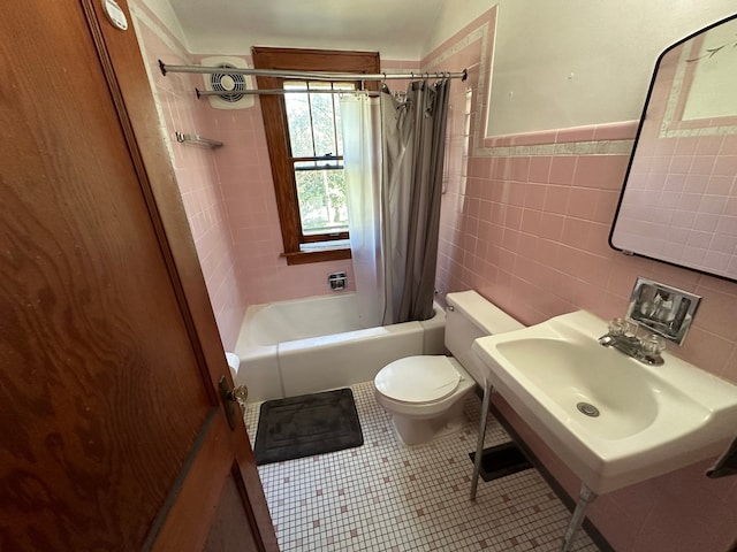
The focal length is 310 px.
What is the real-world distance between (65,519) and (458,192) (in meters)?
1.92

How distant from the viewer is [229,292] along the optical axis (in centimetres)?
205

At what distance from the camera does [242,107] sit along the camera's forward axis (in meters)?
2.05

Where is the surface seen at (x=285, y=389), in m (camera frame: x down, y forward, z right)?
(0.72, 1.95, -0.53)

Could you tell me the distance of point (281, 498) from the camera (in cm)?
143

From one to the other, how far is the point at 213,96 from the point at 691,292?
2.53m

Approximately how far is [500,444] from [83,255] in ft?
6.24

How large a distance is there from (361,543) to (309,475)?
39 cm

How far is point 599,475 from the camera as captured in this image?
2.22ft

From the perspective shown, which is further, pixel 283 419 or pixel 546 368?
pixel 283 419

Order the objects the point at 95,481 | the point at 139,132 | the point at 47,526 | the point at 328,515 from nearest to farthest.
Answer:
the point at 47,526 < the point at 95,481 < the point at 139,132 < the point at 328,515

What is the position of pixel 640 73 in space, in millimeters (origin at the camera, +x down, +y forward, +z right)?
(-590, 890, 791)

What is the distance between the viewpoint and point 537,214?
131 cm

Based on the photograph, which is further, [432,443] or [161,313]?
[432,443]

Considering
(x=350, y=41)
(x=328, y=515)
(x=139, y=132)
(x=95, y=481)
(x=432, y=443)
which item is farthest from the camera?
(x=350, y=41)

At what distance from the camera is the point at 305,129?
2.25 metres

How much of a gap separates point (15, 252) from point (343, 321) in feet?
7.96

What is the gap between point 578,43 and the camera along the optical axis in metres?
1.04

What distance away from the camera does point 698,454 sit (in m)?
0.76

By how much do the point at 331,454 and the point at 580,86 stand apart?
6.35 ft

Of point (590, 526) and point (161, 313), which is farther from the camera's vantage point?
point (590, 526)

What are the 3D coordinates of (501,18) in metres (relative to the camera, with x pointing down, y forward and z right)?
(-1.15, 1.37, 0.59)

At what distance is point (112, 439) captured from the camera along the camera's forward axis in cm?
41
